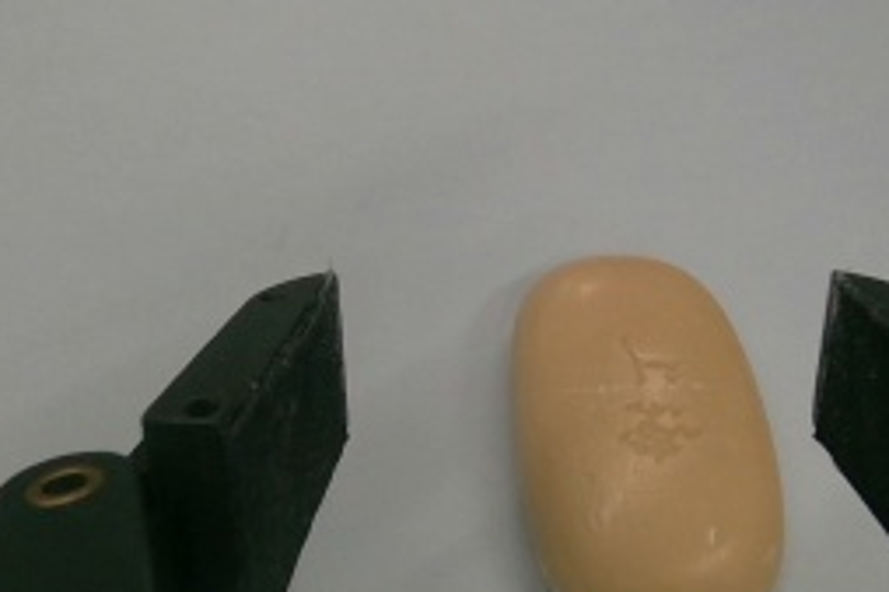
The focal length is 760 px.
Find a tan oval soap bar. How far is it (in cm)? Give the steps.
Pixel: (645, 460)
Opposite edges: (519, 468), (768, 430)
Size in the image = sqrt((768 - 519)**2 + (468 - 430)**2) = 252 px
Actual size ~ 5.6 cm
Depth = focal length * actual size / size in the image = 760 * 5.6 / 252 = 16.9 cm
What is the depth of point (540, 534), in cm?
15.8
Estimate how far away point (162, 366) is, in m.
0.190
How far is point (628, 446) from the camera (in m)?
0.160
